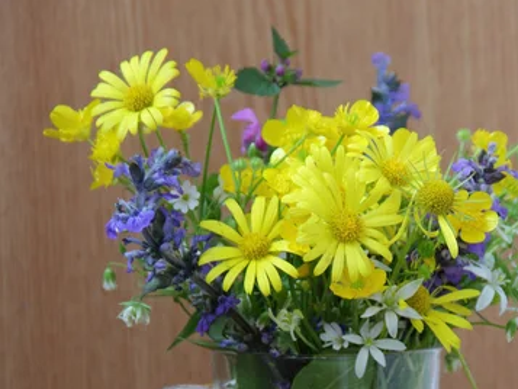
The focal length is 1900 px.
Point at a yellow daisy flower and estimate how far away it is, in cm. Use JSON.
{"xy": [341, 215], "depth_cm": 80.7}
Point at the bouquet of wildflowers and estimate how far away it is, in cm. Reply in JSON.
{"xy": [328, 283], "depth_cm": 85.1}
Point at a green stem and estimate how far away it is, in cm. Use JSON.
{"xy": [206, 169], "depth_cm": 85.1}
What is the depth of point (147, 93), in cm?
85.2
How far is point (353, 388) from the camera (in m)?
0.84
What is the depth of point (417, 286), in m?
0.82
